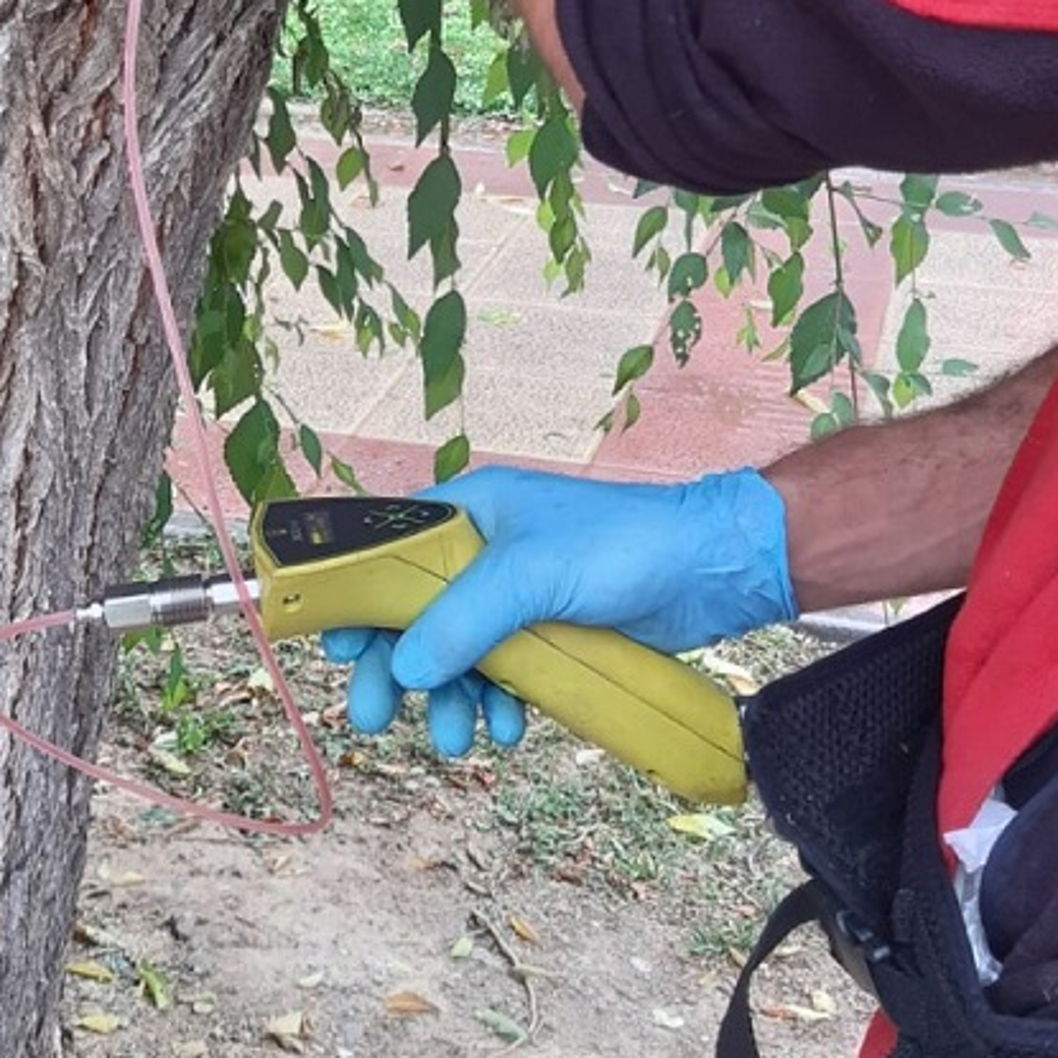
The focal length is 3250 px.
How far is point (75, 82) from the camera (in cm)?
133.2
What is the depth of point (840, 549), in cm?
138.4
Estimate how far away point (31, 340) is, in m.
1.394
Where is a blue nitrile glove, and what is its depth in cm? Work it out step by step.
Pixel: (572, 582)
Opposite edges: (353, 669), (781, 508)
Size in the image = √((781 - 353)² + (669 - 508)²) = 457 px
Real size ≈ 19.0 cm
Depth = focal length · real size / size in the image = 3250 · 19.0 / 457 = 135.1 cm
